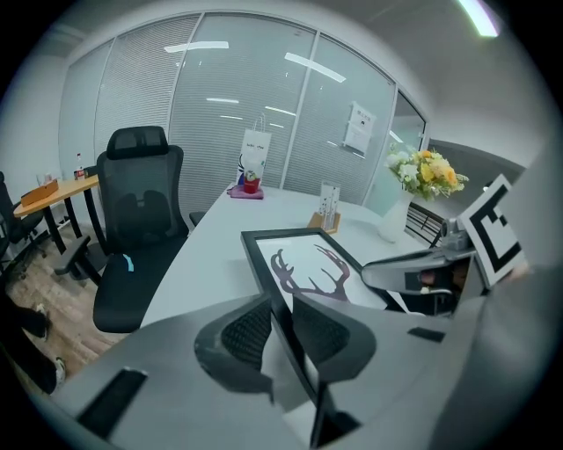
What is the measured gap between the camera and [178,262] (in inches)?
6.98

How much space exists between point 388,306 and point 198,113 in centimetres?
149.5

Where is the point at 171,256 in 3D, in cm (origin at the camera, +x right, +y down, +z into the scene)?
(-53.8, 15.0, 53.9)

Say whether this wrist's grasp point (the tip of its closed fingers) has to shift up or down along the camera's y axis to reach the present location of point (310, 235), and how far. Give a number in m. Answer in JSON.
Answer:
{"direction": "up", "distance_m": 0.038}

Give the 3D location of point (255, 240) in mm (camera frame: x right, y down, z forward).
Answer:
(-32, 18, 166)

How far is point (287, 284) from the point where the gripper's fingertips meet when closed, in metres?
0.023

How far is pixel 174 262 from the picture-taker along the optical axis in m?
0.175

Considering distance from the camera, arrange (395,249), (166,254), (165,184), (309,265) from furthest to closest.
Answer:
1. (165,184)
2. (166,254)
3. (395,249)
4. (309,265)

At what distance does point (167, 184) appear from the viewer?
1.978 ft

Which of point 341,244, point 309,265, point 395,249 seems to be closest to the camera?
point 309,265

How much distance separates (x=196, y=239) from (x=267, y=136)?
542mm

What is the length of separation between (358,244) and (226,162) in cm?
118.0

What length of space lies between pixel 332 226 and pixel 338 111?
51.83 inches

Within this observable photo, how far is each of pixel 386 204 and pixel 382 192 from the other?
26.4cm

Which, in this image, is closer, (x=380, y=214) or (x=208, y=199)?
(x=208, y=199)

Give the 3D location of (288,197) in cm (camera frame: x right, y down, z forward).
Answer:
(4.1, -14.4, 65.0)

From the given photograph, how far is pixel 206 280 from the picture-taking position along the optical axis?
0.542 feet

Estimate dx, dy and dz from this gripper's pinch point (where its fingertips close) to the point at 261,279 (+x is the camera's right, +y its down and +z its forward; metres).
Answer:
(-0.027, 0.000, 0.018)

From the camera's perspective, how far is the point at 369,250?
0.342 meters

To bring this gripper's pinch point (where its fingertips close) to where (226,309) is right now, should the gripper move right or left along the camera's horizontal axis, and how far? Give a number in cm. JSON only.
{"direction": "left", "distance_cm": 4.4}

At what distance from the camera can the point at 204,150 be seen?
97.2 centimetres

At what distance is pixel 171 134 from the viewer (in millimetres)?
824

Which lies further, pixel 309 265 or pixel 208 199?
pixel 208 199

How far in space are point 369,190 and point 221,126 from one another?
1.756 metres

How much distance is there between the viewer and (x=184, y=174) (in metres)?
1.020

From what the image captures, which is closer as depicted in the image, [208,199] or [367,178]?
[208,199]

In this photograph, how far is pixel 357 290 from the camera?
139 mm
